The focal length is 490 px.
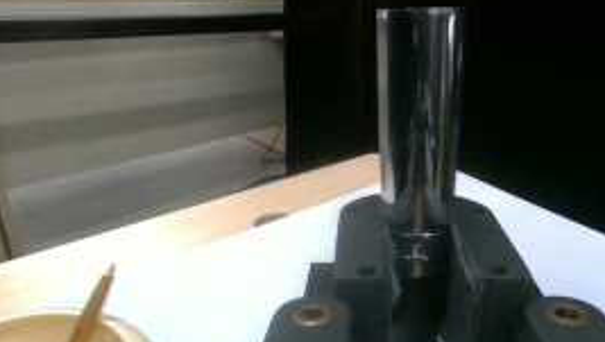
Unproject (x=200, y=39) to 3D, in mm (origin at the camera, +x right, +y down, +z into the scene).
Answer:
(-308, -405, 1610)

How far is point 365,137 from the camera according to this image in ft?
5.119

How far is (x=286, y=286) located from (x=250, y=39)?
4.748 ft

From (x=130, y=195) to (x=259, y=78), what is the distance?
60.8 cm

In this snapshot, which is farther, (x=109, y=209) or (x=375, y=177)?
(x=109, y=209)

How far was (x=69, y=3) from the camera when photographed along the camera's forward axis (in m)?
1.273

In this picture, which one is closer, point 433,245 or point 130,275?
point 433,245

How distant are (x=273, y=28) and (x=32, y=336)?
3.803 ft

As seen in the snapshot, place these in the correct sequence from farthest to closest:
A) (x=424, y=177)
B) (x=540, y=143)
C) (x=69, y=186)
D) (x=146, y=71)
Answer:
(x=69, y=186), (x=146, y=71), (x=540, y=143), (x=424, y=177)

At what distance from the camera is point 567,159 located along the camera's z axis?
0.910m

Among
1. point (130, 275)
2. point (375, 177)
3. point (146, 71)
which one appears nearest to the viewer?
point (130, 275)

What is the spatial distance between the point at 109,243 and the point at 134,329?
28.5 cm

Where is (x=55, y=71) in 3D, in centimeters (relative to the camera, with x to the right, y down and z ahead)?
(-63.2, -25.5, 138.3)

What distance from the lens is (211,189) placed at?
1.934 metres

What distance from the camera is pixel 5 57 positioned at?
1.310 meters

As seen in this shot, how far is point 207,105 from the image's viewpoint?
1.707m

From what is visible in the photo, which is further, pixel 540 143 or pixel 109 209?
pixel 109 209

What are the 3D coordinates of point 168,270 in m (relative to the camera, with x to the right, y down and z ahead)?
(-0.106, 0.081, 0.409)

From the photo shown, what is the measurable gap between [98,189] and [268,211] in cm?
136.8

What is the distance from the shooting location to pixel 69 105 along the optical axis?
4.693 ft

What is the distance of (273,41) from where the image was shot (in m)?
1.791

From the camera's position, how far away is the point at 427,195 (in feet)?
0.247

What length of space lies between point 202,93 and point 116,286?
4.413 ft
